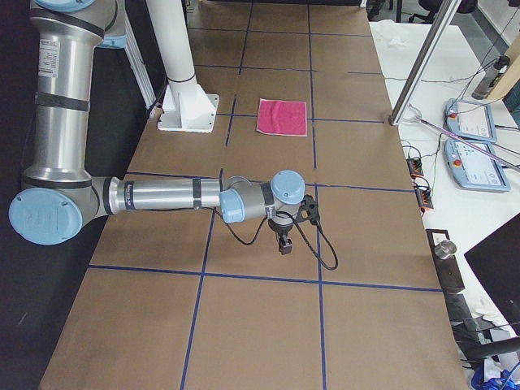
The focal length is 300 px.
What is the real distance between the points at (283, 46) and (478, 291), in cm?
159.6
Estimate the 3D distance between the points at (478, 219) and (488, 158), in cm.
35.8
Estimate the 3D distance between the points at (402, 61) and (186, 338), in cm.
199.0
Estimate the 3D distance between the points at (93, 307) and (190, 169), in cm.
61.2
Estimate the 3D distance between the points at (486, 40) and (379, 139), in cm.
329.0
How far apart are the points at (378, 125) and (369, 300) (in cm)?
84.5
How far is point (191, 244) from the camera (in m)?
1.084
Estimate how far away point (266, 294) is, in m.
0.981
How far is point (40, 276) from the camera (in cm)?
93.8
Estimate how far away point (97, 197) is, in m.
0.685
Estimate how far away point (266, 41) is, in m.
1.866
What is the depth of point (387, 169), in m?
1.283
